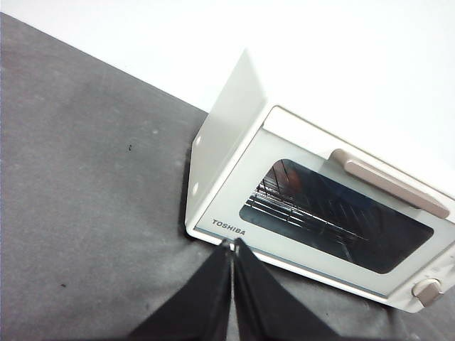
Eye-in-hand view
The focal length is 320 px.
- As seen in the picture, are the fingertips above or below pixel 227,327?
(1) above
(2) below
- (1)
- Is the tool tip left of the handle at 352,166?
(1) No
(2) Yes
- (2)
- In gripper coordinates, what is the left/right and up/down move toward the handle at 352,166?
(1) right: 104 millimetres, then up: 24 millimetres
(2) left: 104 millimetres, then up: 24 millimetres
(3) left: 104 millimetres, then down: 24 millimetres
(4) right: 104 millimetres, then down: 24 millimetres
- (4)
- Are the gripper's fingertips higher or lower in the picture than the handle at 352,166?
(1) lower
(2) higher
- (1)
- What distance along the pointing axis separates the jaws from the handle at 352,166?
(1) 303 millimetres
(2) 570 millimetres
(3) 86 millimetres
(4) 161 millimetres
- (4)
